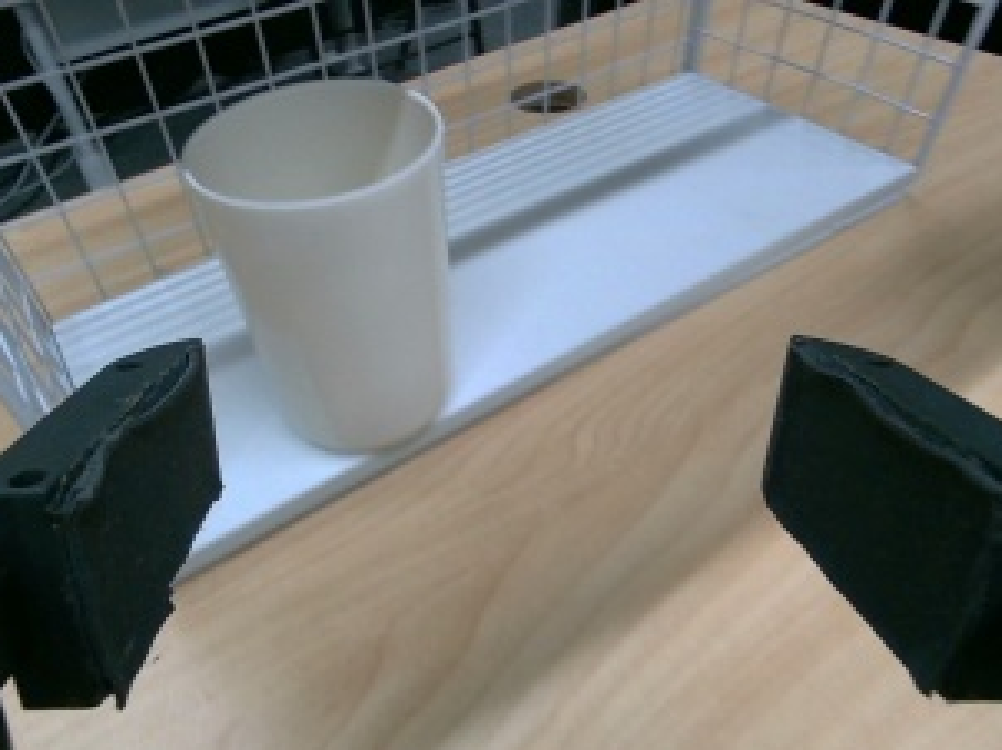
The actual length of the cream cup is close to 11.5 centimetres.
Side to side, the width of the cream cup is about 6.3 centimetres.
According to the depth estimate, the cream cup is 19.2 centimetres from the camera.
